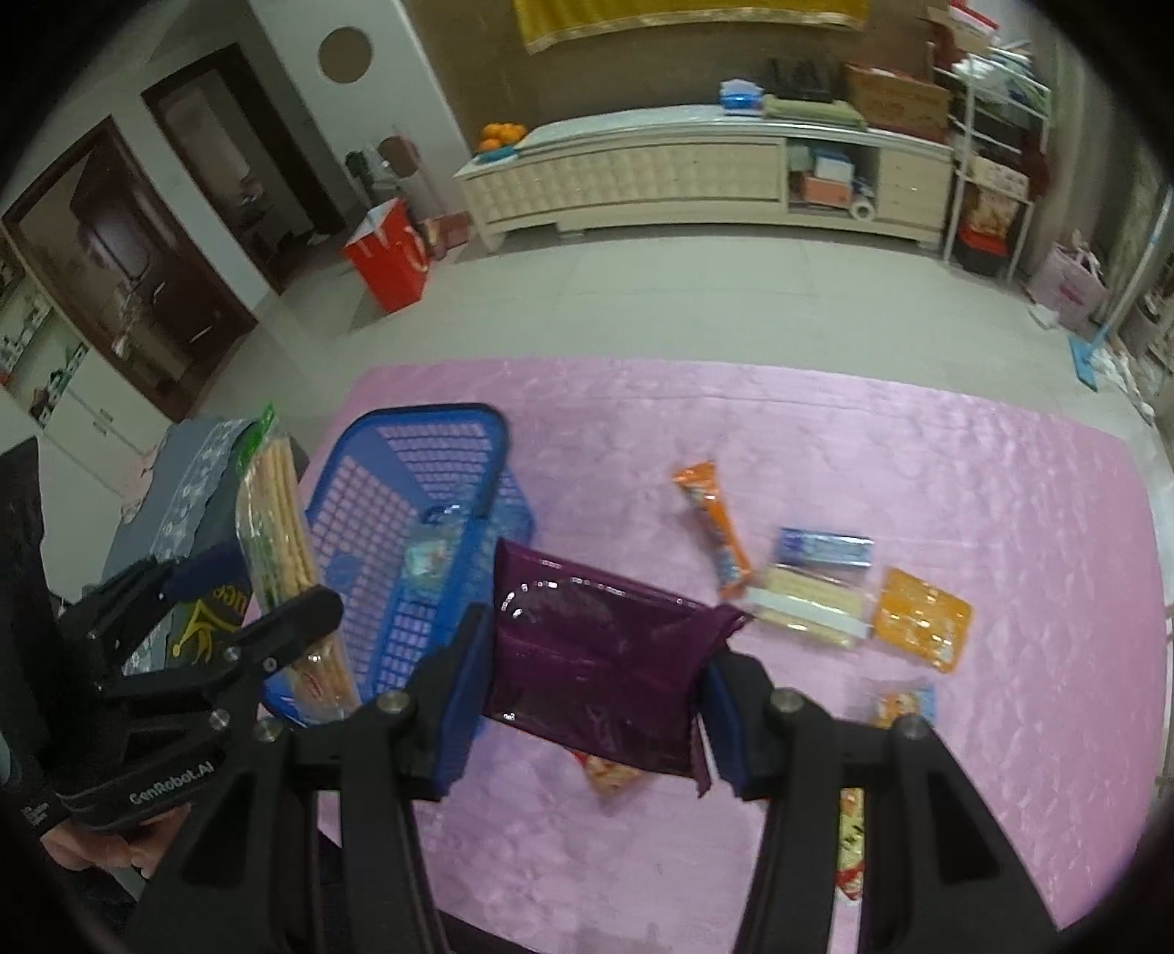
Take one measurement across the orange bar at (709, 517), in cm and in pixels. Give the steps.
True size ≈ 11.2 cm
Edge pixels: (691, 465), (738, 596)
Apparent size = √((738 − 691)² + (596 − 465)²) = 139 px
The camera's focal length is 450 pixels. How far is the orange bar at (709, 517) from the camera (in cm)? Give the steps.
Depth = focal length × true size ÷ apparent size = 450 × 11.2 ÷ 139 = 36.3 cm
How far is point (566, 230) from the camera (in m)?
1.438
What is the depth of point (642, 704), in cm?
9.7
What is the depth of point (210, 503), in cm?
62.8
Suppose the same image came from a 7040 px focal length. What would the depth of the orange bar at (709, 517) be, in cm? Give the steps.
Depth = focal length × true size ÷ apparent size = 7040 × 11.2 ÷ 139 = 567.3 cm
